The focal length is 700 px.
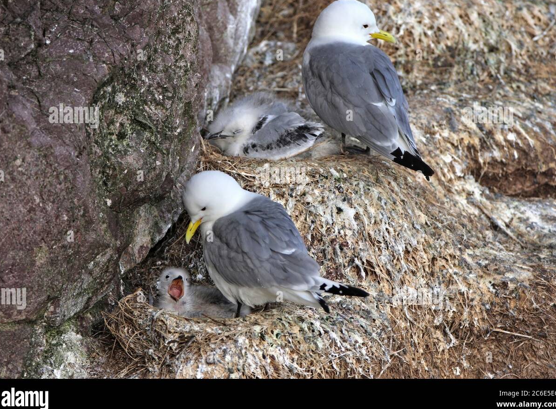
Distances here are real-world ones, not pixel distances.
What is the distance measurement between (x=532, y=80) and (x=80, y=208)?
16.2ft

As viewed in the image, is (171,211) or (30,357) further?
(171,211)

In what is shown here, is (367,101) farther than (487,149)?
No

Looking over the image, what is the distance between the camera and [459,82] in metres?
6.73

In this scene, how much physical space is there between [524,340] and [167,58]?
315 cm

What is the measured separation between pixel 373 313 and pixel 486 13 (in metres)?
3.90

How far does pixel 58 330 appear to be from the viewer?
4093 millimetres

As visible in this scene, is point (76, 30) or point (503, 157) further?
point (503, 157)

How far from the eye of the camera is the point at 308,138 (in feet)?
18.1

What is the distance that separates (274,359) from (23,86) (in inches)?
82.0

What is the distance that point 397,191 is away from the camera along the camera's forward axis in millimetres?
5313

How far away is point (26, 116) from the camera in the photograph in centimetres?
369

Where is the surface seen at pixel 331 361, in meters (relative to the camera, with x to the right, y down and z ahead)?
(0.33, 0.96, 4.24)

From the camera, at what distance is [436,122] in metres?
6.11

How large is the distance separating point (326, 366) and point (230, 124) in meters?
2.18

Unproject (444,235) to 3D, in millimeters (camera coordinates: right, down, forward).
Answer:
(1266, 238, 5287)

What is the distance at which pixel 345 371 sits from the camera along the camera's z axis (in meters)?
4.26

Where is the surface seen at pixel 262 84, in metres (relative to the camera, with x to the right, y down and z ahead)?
(-0.14, -1.14, 6.60)

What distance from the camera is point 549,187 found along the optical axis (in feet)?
20.8

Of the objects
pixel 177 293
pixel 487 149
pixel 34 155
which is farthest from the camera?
pixel 487 149

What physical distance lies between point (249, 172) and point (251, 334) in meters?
1.47

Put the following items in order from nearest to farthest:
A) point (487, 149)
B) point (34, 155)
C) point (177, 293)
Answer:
point (34, 155), point (177, 293), point (487, 149)

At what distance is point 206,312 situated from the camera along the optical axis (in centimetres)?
487
